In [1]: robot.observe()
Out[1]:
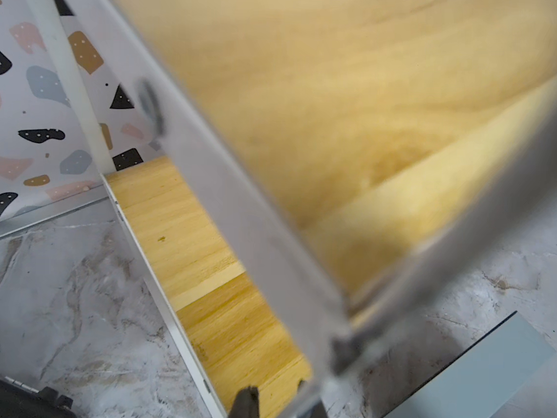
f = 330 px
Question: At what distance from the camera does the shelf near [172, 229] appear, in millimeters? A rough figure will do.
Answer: Approx. 226 mm

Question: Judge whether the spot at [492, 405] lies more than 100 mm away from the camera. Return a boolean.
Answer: True

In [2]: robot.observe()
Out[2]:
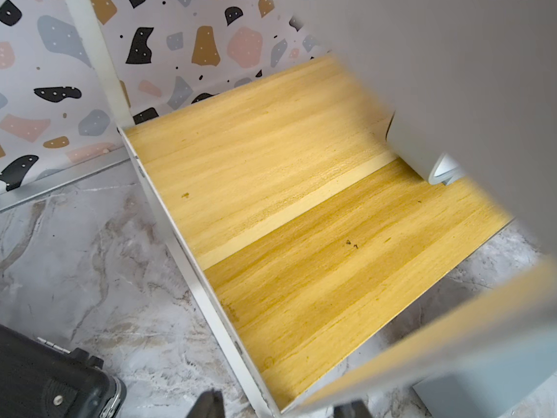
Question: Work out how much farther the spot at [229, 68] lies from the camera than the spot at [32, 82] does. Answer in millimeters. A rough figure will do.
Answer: Approx. 126 mm

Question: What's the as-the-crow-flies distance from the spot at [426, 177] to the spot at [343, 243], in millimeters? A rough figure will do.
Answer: Approx. 69 mm

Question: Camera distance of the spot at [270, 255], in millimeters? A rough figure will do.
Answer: Approx. 189 mm

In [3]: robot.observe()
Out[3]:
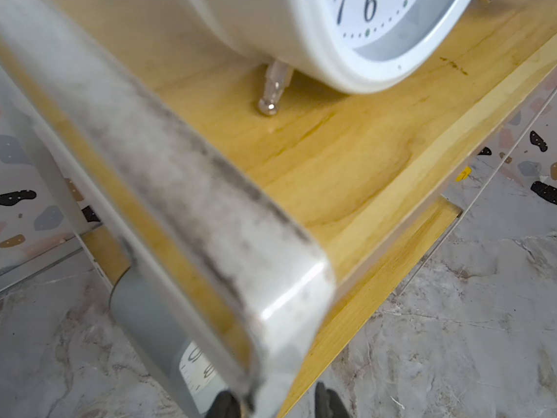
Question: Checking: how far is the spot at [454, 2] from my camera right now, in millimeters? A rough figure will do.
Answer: Approx. 92 mm

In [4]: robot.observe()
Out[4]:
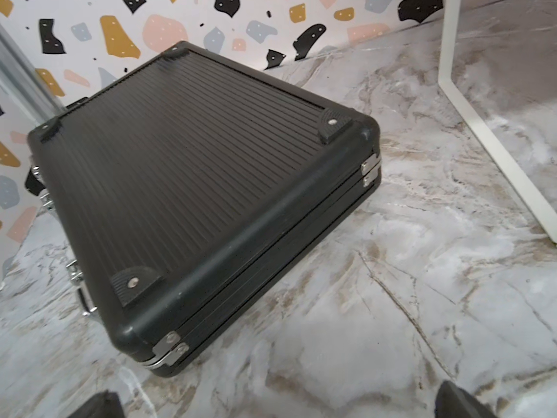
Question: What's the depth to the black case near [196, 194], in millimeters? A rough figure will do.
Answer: Approx. 213 mm

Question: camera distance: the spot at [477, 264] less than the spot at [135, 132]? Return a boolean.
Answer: True

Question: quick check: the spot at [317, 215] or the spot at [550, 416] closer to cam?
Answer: The spot at [550, 416]

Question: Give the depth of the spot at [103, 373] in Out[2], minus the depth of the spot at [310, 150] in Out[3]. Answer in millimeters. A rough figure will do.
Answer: 157 mm

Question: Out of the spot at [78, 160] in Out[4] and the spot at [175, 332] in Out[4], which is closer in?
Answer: The spot at [175, 332] in Out[4]

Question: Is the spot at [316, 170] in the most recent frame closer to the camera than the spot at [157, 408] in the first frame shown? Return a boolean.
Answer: True

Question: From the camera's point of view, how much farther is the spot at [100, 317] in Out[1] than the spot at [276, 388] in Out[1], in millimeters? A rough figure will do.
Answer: Approx. 163 mm

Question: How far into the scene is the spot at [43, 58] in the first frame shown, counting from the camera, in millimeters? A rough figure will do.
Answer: Approx. 328 mm

